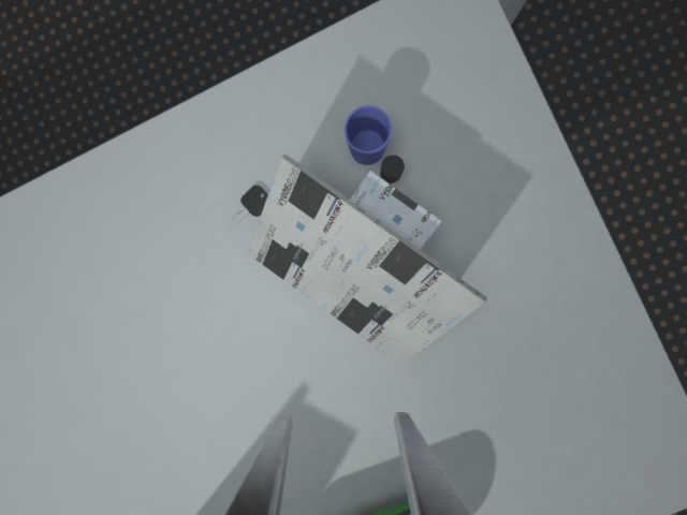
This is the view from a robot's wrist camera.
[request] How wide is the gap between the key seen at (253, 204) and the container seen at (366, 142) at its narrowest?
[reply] About 8 centimeters.
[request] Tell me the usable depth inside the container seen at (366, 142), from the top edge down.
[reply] About 5 centimeters.
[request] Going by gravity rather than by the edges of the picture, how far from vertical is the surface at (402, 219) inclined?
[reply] About 90°.
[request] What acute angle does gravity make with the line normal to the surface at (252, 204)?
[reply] About 0°.
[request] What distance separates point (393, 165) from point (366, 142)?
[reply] About 4 centimeters.
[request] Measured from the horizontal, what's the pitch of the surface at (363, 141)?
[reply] About 0°.
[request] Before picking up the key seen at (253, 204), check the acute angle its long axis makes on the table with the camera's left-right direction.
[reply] About 42°.
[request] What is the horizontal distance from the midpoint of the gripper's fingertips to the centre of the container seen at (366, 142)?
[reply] About 14 centimeters.
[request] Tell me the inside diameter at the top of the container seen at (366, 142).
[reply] About 3 centimeters.
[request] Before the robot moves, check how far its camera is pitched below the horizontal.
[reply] About 86°.
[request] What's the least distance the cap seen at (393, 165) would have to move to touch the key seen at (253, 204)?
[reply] About 10 centimeters.
